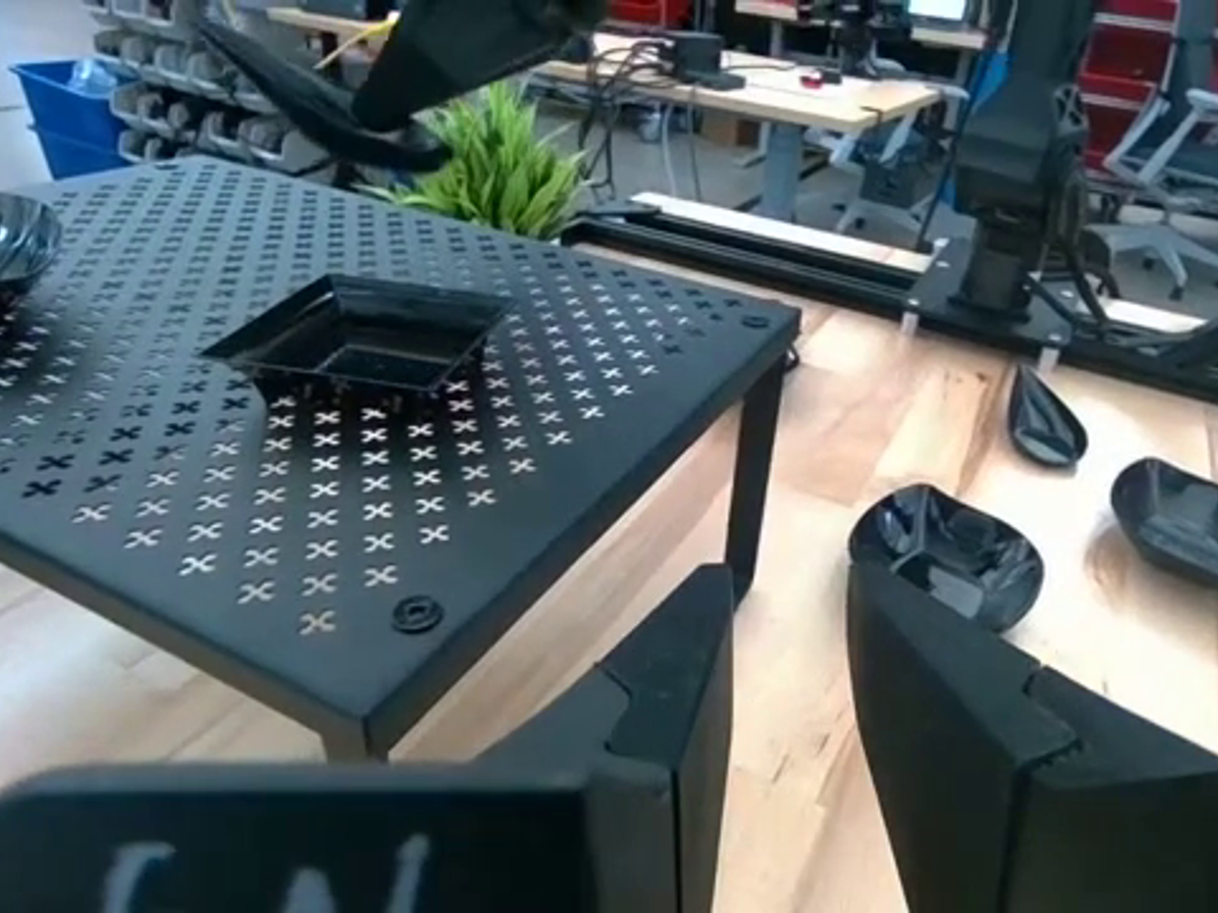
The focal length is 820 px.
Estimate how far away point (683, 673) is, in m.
0.074
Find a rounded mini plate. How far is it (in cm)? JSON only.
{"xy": [952, 549], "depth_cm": 38.0}
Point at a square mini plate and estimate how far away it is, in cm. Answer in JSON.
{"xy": [366, 338], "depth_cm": 24.8}
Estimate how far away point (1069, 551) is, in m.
0.425
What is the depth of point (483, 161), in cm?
48.3
